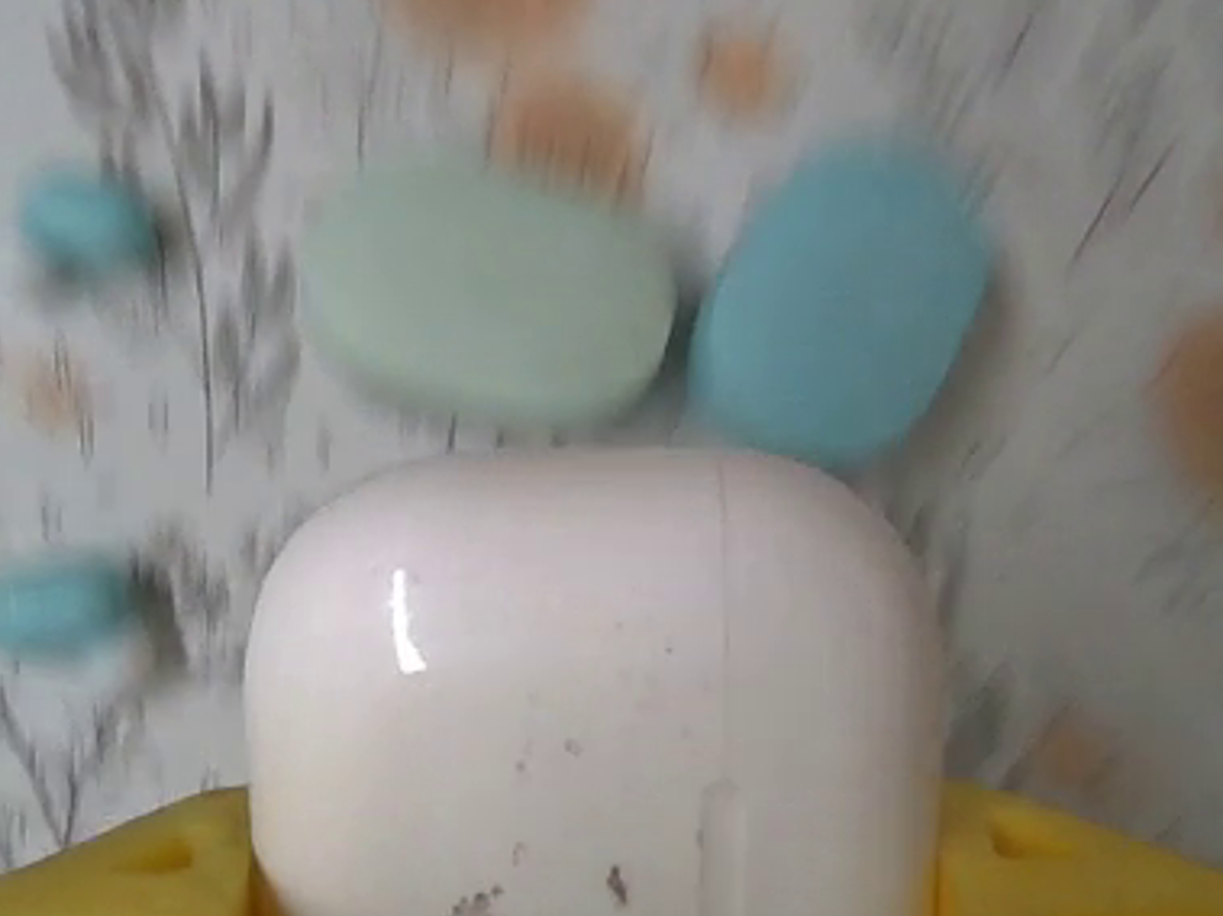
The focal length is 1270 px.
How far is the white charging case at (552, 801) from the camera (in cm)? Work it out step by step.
True size ~ 4.2 cm
Endpoints: (253, 801), (937, 801)
Size in the image = 937 - 253 = 684 px
Distance = focal length * true size / size in the image = 1270 * 4.2 / 684 = 7.8 cm
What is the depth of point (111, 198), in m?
0.21
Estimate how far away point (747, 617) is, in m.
0.07
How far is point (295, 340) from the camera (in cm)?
21.5
